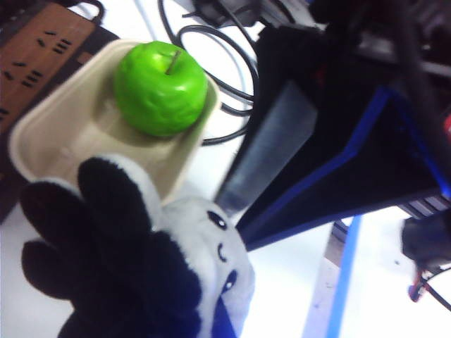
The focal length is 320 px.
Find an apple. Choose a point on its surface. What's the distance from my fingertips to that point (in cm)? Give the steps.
Where the fingertips would meet: at (200, 298), depth ~ 9.5 cm
Apple: at (160, 82), depth ~ 25.7 cm
Forward = object depth - fingertip depth = 25.7 - 9.5 = 16.2 cm
Right of the fingertips ~ -4.8 cm
Down from the fingertips ~ -10.8 cm
Distance = sqrt(forward**2 + right**2 + down**2) = sqrt(16.2**2 + (-4.8)**2 + (-10.8)**2) = 20.1 cm
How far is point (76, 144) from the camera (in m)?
0.272
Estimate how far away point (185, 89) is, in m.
0.267
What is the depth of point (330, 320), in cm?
31.6
